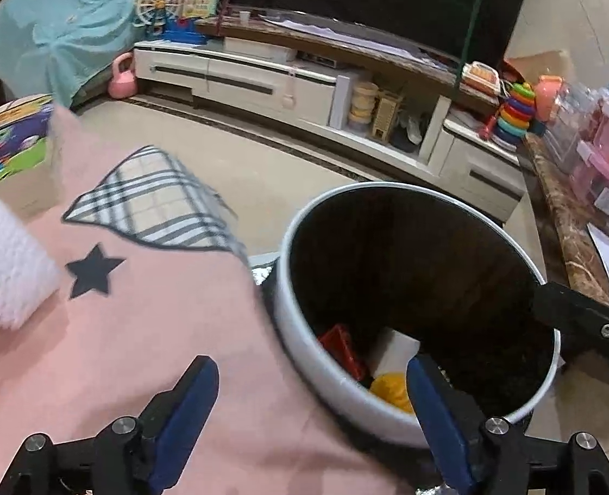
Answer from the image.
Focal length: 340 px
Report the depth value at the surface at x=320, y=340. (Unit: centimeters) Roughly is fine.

About 31 cm.

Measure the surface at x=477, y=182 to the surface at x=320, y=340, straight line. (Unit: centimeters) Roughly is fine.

About 100 cm.

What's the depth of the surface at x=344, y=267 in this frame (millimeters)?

About 291 mm.

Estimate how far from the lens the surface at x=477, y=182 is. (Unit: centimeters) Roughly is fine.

About 105 cm.

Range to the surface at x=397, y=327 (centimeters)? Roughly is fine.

About 34 cm.

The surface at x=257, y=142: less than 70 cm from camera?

No.

